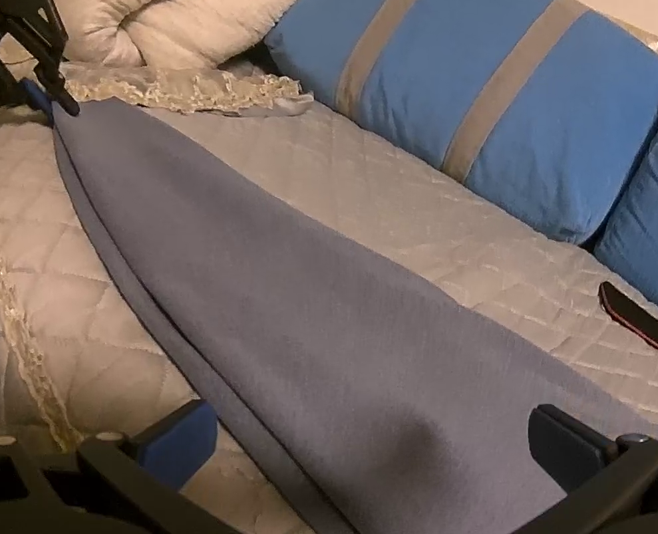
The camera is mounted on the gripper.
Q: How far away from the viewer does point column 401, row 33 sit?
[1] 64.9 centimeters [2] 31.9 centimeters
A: 1
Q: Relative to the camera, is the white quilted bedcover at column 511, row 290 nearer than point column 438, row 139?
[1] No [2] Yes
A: 2
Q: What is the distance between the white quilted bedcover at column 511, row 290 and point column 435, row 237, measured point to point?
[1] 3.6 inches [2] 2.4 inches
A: 1
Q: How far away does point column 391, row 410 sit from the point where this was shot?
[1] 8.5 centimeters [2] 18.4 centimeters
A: 2
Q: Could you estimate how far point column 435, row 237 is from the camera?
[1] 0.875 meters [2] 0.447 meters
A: 2
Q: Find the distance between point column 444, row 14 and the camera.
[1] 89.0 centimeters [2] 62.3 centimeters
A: 2
